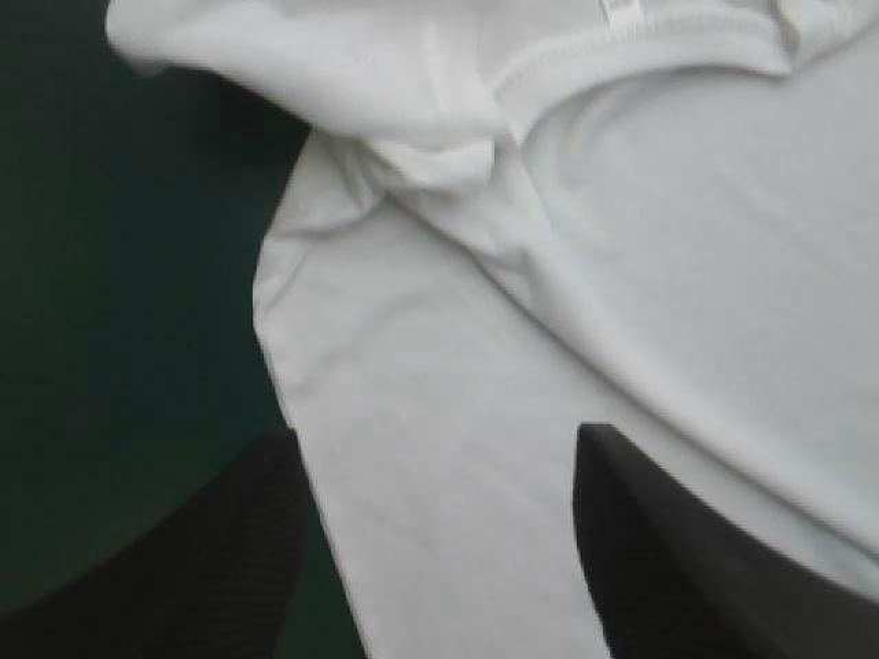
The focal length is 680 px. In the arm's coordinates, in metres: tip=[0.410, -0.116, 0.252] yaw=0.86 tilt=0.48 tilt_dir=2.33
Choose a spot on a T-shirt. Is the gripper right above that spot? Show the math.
T-shirt: pixel (563, 213)
Where the gripper would land: (420, 415)
Gap right in the picture ≈ 0.065 m
Gap up in the picture ≈ 0.085 m
Picture right, in the arm's axes = (cos(yaw), sin(yaw)) = (cos(0.86), sin(0.86)) = (0.652, 0.758)
Picture up, in the arm's axes = (-sin(yaw), cos(yaw)) = (-0.758, 0.652)
Move = gap right * picture right + gap up * picture up = 0.065 * (0.652, 0.758) + 0.085 * (-0.758, 0.652) = (-0.022, 0.105) m
Target = tip + move = (0.410, -0.116) + (-0.022, 0.105) = (0.388, -0.011) m
Distance to move = sqrt((-0.022)^2 + 0.105^2) = 0.107 m
Lined up (within 0.02 m)? 0.107 >= 0.02, so no
